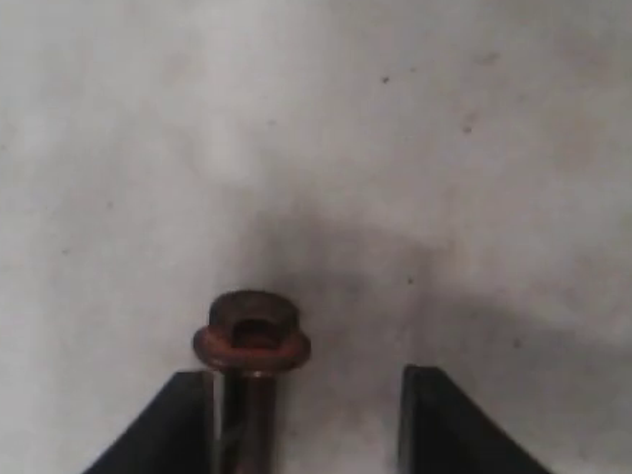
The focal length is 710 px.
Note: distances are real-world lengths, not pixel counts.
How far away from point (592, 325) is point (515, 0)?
0.181 ft

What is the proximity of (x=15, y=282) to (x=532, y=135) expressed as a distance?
9.5 centimetres

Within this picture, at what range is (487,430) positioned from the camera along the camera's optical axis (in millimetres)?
94

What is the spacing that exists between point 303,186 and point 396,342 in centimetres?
3.2

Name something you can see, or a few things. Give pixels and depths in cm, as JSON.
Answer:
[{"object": "white cloth", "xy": [486, 128], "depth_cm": 11.8}, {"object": "bolt", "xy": [245, 457], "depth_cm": 12.3}]

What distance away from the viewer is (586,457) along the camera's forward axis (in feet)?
0.408

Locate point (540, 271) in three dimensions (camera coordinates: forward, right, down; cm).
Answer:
(12.0, 3.8, 0.6)

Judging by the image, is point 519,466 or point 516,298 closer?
point 519,466

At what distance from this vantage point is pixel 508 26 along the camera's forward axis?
4.53 inches

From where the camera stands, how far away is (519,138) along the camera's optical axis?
11.8cm

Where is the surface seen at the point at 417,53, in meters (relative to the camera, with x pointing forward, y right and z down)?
(0.117, 0.017, -0.030)

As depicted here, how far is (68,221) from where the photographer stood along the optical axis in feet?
0.414

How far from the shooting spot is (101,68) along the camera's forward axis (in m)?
0.122

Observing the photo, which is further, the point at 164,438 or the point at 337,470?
the point at 337,470

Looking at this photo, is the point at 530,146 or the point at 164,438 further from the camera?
the point at 530,146

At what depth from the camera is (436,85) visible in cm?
11.8

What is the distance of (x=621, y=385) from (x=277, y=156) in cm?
7.0

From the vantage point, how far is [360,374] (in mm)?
126
